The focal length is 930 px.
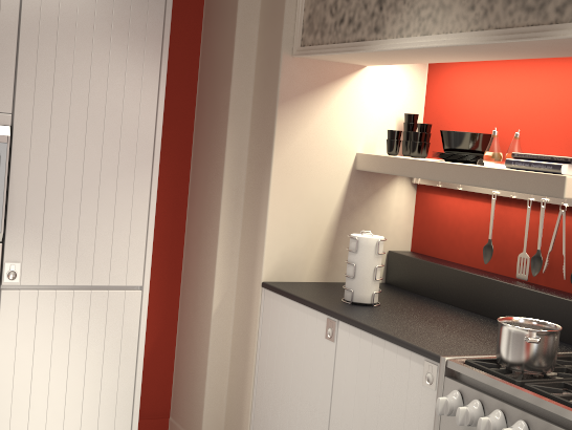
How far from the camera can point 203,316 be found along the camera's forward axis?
15.3 ft

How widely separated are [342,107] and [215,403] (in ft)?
5.20

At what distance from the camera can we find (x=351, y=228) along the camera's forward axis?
4.57 metres

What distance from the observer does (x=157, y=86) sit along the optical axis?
398 cm

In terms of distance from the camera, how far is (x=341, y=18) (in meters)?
3.97

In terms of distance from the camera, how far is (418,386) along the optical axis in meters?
3.31

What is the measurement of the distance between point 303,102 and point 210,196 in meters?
0.70

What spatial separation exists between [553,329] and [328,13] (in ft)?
5.61

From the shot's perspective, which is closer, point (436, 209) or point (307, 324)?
point (307, 324)

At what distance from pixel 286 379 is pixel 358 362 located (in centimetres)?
59

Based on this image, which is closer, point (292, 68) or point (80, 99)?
point (80, 99)

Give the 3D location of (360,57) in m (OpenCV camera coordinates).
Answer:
(0.32, -0.69, 4.04)

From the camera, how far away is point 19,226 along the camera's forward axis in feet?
12.4

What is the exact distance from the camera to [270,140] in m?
4.34

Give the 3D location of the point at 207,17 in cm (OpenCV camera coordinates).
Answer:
(-40, -102, 477)

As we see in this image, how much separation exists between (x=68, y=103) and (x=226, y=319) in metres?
1.41

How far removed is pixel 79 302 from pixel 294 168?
1.19m

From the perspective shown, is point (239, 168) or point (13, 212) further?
point (239, 168)

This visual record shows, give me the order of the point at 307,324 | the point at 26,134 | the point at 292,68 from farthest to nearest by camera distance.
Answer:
1. the point at 292,68
2. the point at 307,324
3. the point at 26,134

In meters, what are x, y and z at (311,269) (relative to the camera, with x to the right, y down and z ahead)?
(0.12, 0.26, 4.49)

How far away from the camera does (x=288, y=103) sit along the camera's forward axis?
4332mm

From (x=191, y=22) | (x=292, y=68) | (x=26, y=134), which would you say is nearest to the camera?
(x=26, y=134)

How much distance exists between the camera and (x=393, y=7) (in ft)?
11.9
